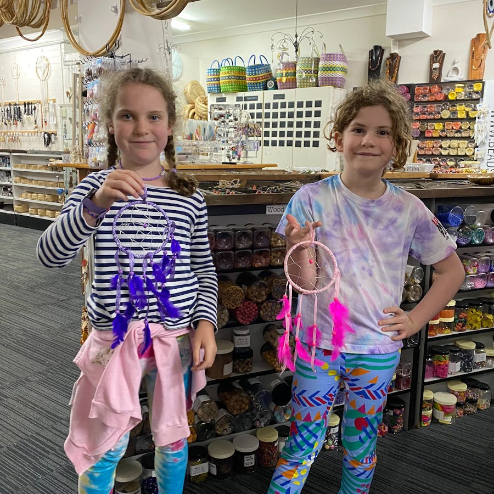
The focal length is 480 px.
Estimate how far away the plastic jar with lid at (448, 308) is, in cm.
273.2
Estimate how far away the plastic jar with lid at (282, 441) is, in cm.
231.6
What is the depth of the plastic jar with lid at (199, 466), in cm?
218.6
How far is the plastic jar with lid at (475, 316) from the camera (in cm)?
284.2
